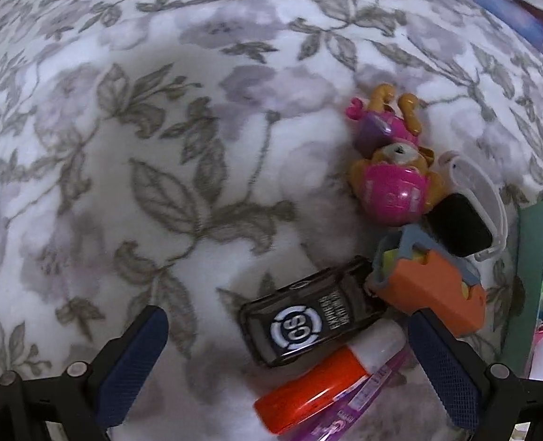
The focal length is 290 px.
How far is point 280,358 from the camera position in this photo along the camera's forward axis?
4.22 inches

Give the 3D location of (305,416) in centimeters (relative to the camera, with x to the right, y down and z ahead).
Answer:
(1.4, 8.5, 10.4)

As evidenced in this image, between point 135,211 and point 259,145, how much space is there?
0.076 meters

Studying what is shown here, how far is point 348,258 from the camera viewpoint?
0.142 metres

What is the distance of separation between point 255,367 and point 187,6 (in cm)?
24.2

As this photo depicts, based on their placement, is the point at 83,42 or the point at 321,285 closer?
the point at 321,285

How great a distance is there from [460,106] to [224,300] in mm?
202

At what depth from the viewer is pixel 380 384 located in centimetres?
11.8

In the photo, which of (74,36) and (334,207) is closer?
(334,207)

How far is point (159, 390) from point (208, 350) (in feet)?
0.122

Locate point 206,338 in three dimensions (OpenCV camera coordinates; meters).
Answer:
(-0.032, 0.057, 0.131)

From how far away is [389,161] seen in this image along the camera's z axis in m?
0.123

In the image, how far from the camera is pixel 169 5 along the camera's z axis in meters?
0.185

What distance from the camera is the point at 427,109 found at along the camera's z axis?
0.539 ft

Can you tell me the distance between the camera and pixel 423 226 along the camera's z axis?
0.146 metres

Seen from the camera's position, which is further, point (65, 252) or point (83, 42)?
point (83, 42)

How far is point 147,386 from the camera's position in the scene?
0.123m

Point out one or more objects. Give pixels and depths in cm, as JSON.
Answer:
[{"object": "black car", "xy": [310, 320], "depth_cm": 11.0}]
